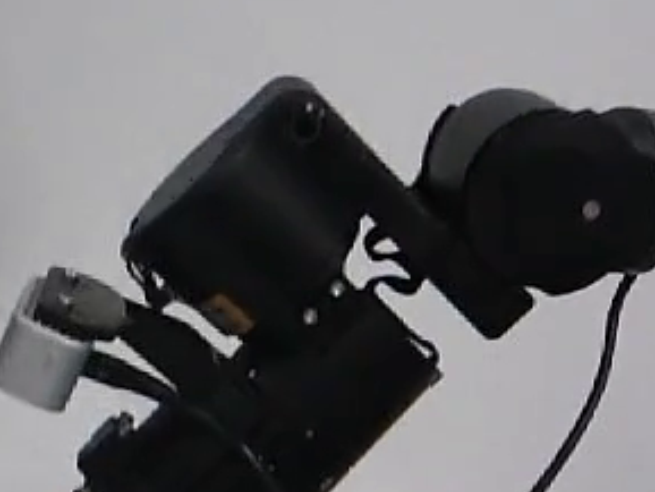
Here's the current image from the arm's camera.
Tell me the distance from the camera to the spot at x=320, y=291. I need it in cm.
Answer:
33.9 cm
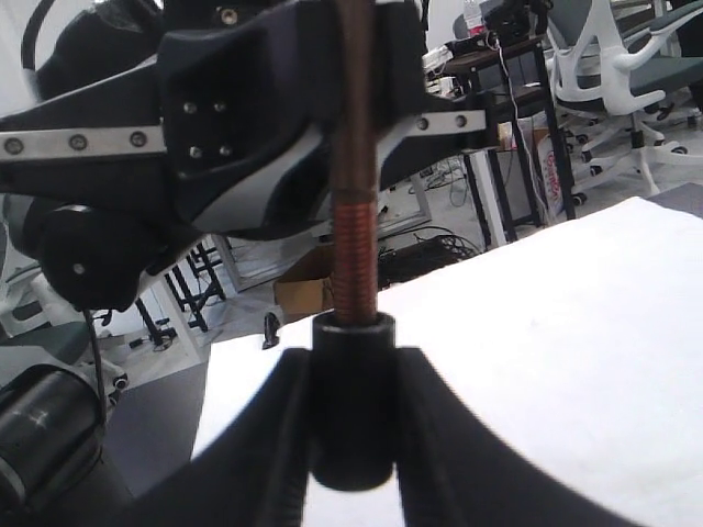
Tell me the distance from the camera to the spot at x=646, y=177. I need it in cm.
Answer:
230.2 cm
